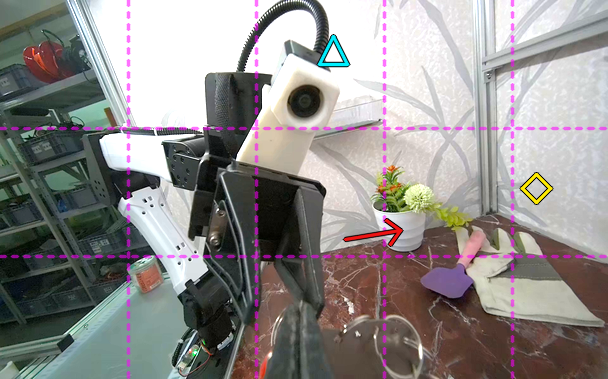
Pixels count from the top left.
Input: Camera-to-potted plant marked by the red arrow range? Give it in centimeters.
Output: 53.8
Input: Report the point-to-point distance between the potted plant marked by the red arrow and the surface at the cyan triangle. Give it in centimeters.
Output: 49.4
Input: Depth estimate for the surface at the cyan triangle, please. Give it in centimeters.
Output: 60.0
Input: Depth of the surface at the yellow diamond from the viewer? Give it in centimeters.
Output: 52.9
